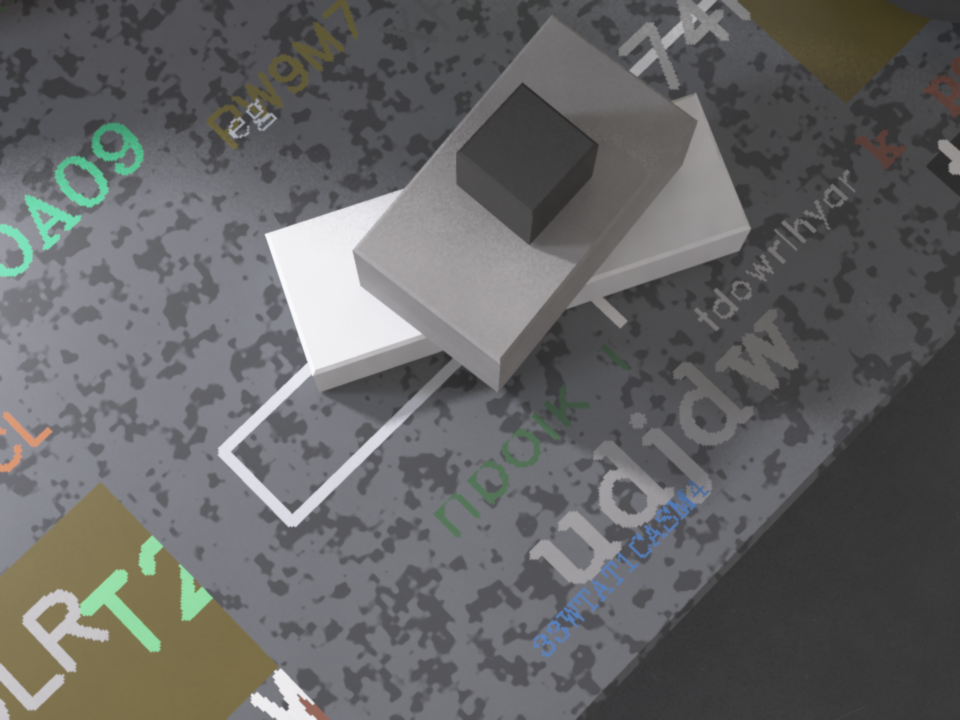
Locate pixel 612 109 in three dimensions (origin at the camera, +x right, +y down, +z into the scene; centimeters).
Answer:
(3.3, -6.2, 42.2)

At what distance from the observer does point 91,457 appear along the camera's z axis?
457mm

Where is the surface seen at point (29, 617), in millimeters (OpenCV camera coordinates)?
(-119, 68, 447)

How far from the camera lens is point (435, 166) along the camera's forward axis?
0.418 metres

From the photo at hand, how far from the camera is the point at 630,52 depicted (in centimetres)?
48.5

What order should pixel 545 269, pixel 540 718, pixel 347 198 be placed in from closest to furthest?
pixel 545 269, pixel 540 718, pixel 347 198

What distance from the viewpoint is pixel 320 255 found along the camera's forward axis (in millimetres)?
447

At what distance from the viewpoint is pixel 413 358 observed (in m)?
0.460

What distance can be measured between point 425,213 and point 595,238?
0.042 metres

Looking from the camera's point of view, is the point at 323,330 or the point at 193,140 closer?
the point at 323,330

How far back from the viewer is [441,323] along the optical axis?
1.358ft

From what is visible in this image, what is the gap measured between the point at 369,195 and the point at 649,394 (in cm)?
9.6

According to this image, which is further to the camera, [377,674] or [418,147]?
[418,147]

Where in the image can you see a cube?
(525, 163)

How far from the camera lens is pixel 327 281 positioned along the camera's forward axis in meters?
0.446

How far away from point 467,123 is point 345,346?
6.7 cm

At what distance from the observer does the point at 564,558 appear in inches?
17.76
